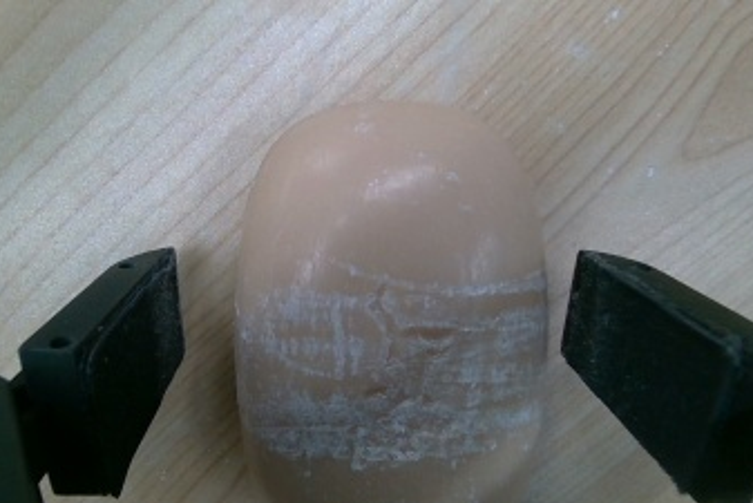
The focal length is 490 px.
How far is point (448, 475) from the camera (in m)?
0.077
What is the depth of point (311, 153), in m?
0.076
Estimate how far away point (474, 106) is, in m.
0.101
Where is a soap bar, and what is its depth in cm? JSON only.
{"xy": [392, 318], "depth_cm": 7.2}
